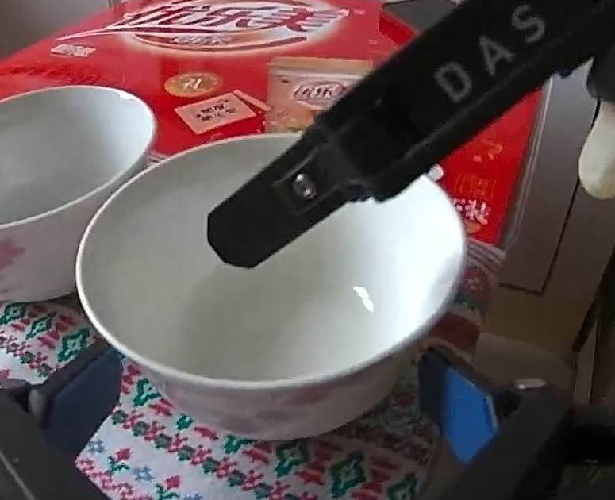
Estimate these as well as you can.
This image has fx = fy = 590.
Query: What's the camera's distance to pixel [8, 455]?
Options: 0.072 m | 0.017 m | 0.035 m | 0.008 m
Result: 0.072 m
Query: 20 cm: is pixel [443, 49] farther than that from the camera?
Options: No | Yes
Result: No
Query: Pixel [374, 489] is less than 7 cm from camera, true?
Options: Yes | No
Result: No
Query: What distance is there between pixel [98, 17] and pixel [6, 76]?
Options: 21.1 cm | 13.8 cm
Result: 13.8 cm
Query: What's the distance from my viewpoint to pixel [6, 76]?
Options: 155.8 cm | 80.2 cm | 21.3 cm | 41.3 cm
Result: 41.3 cm
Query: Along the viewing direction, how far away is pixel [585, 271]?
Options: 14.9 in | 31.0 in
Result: 31.0 in
